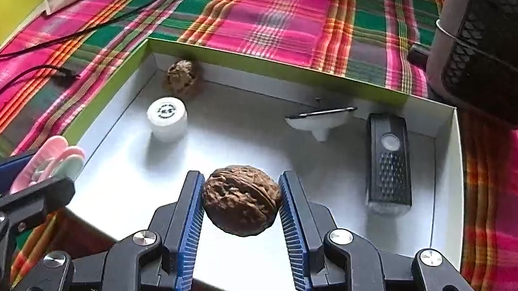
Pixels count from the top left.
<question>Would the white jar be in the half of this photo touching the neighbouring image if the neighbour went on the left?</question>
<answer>Yes</answer>
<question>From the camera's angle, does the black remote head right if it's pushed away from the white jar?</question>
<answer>Yes</answer>
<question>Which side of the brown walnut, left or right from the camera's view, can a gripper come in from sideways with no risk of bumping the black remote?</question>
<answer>Left</answer>
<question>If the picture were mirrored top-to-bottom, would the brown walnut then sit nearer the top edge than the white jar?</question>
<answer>Yes</answer>
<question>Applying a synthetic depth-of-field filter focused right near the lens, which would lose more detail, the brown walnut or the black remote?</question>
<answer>The black remote</answer>
